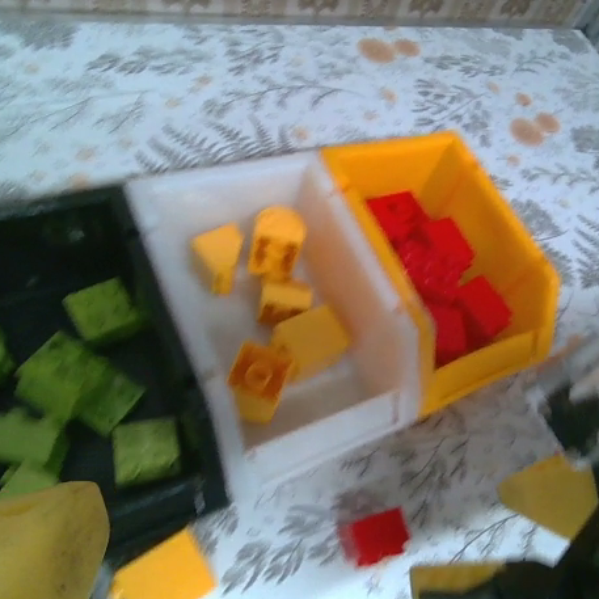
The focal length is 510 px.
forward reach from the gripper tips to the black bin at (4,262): 7.6 inches
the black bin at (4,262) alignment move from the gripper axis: left 7.6 inches, then down 0.9 inches
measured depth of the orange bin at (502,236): 14.4 inches
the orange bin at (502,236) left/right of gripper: right
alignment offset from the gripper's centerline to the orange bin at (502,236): right 4.2 inches, then down 1.5 inches
